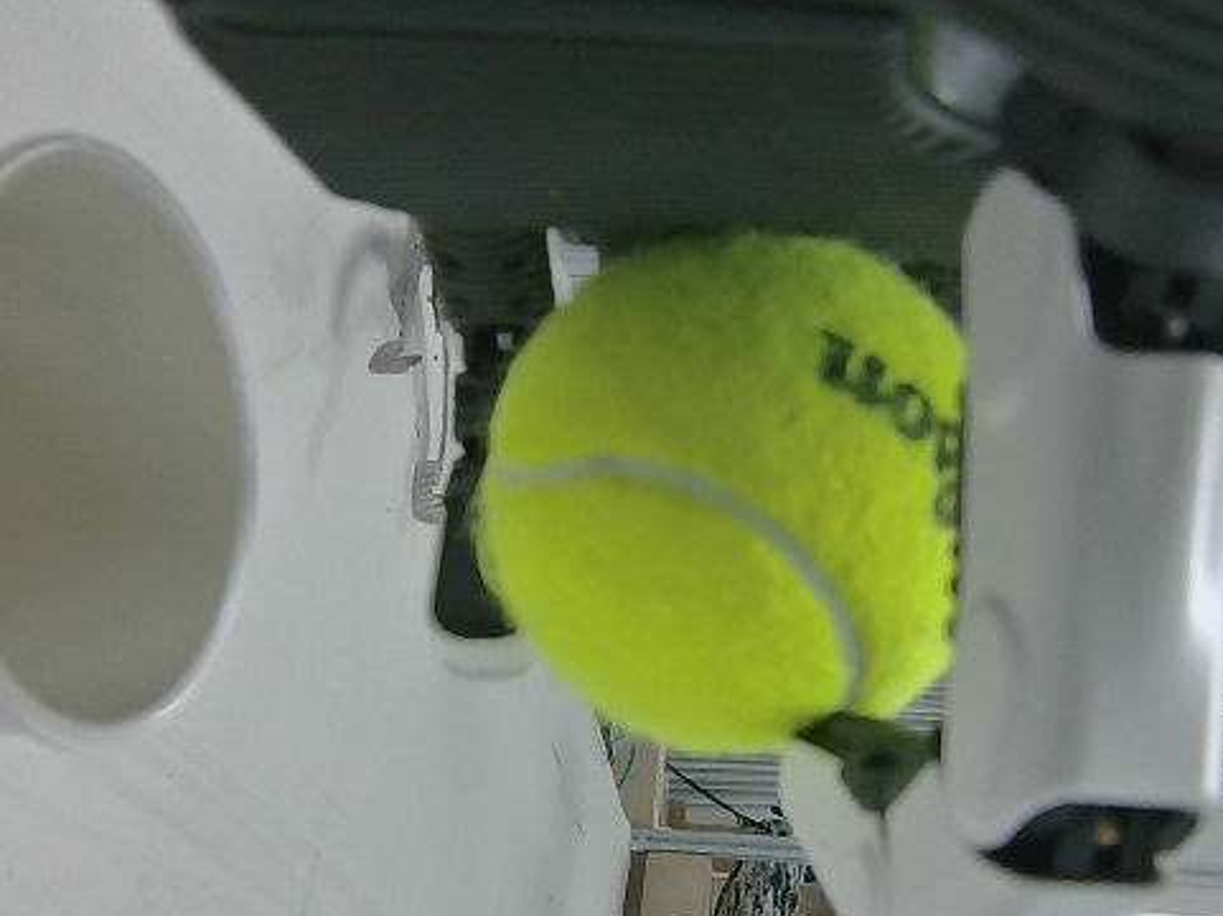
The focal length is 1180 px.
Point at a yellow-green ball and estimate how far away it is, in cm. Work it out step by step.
Location: (720, 489)
Edges: (706, 748), (733, 237)
Apparent span = √((733 − 706)² + (748 − 237)²) = 512 px
Physical span ≈ 5.1 cm
Distance from the camera = focal length × physical span ÷ apparent span = 1180 × 5.1 ÷ 512 = 11.8 cm
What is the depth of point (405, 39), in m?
0.09
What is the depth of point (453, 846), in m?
0.74
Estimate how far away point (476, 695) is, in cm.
78.2
